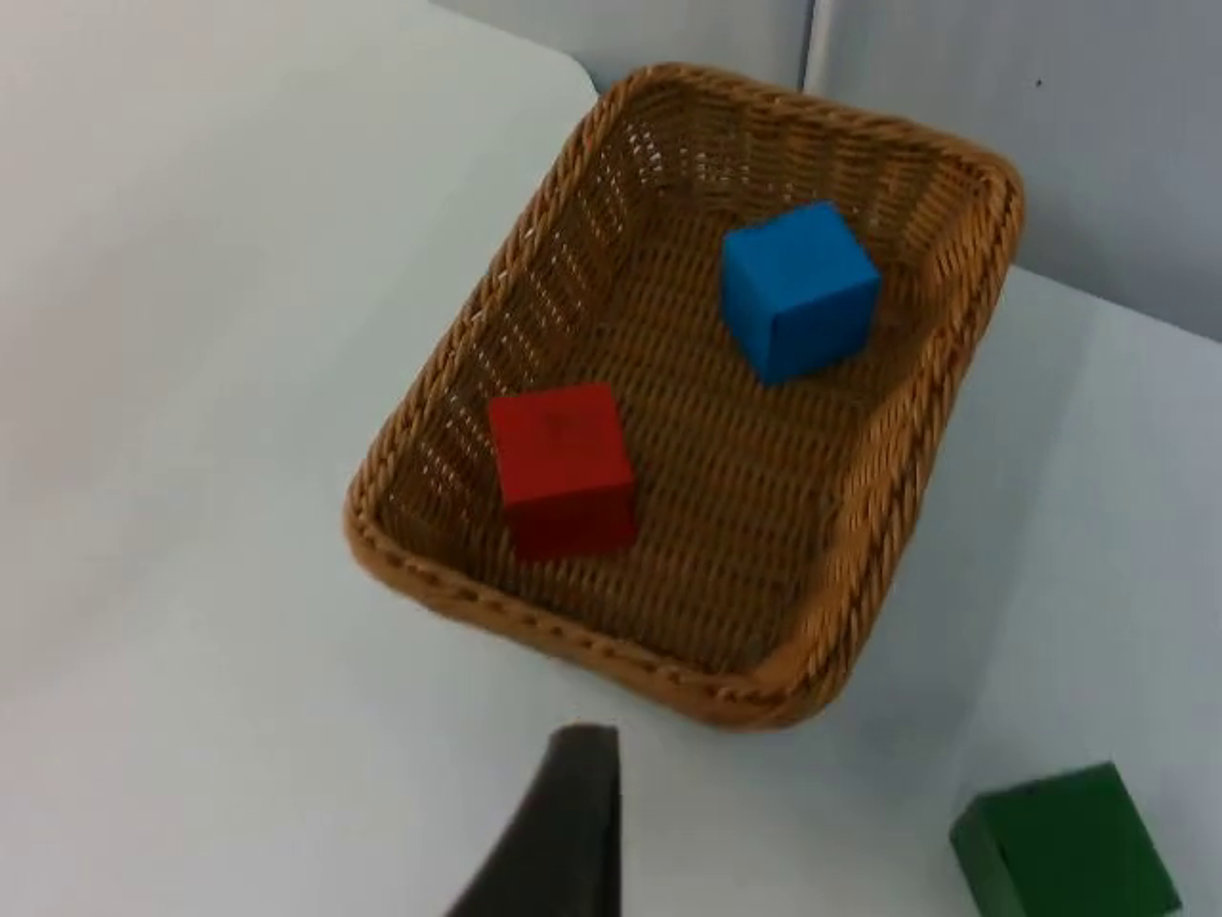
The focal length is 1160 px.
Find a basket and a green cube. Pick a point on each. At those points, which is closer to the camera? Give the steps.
Basket: pixel (461, 409), depth ~ 47.0 cm
Green cube: pixel (1060, 849), depth ~ 37.3 cm
Depths: 37.3 < 47.0
Closer: green cube
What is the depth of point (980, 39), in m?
0.509
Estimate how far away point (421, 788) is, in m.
0.441
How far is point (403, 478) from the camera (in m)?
0.447
